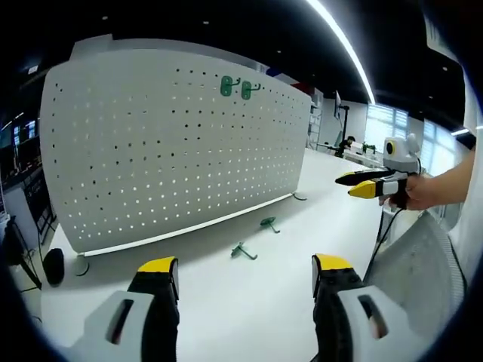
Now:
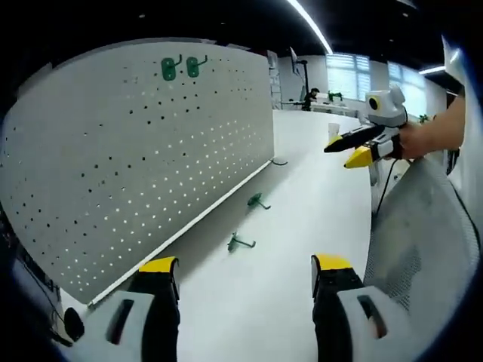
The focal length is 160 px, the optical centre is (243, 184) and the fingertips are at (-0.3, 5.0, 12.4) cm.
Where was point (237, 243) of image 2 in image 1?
[241, 251]
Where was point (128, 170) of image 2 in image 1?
[156, 159]
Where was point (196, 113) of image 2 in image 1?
[239, 131]
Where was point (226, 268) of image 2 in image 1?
[226, 271]
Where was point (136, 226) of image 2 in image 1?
[145, 209]
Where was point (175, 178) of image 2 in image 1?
[195, 182]
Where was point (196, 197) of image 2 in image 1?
[208, 205]
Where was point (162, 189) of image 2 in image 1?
[180, 187]
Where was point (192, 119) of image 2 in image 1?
[234, 135]
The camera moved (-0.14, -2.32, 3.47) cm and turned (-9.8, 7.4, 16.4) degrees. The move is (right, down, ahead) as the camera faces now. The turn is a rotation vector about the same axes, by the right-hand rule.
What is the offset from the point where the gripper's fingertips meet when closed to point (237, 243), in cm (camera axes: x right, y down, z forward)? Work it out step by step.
In image 1: (241, 251)
Lens distortion: too large to triangulate
Estimated depth: about 28.4 cm
Right of the camera: about -1.2 cm
Down from the camera: about 11.1 cm
From the fingertips = (right, down, depth) - fingertips = (-1.2, 11.1, 28.4) - (-0.3, 5.0, 12.4) = (-0.9, 6.1, 16.0) cm
Between the fingers? no
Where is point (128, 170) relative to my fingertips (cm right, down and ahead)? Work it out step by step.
In image 1: (156, 159)
Lens distortion: too large to triangulate
Estimated depth: about 19.8 cm
Right of the camera: about -17.6 cm
Down from the camera: about -2.0 cm
From the fingertips = (right, down, depth) - fingertips = (-17.6, -2.0, 19.8) - (-0.3, 5.0, 12.4) = (-17.3, -7.0, 7.4) cm
Between the fingers? no
